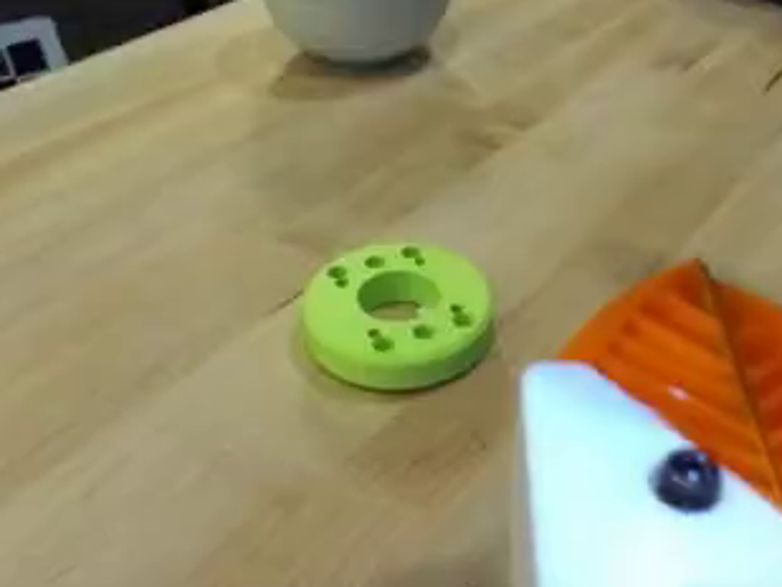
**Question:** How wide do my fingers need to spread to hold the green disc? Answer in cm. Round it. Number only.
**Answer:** 9

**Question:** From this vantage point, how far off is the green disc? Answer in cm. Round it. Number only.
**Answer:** 45

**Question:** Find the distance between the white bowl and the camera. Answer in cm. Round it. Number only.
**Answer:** 62

